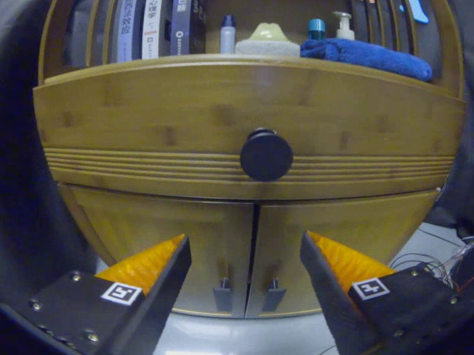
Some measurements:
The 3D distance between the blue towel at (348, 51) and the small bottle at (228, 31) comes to 26.7 centimeters.
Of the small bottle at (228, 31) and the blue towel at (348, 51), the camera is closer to the blue towel.
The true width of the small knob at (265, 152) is 3.5 centimeters.
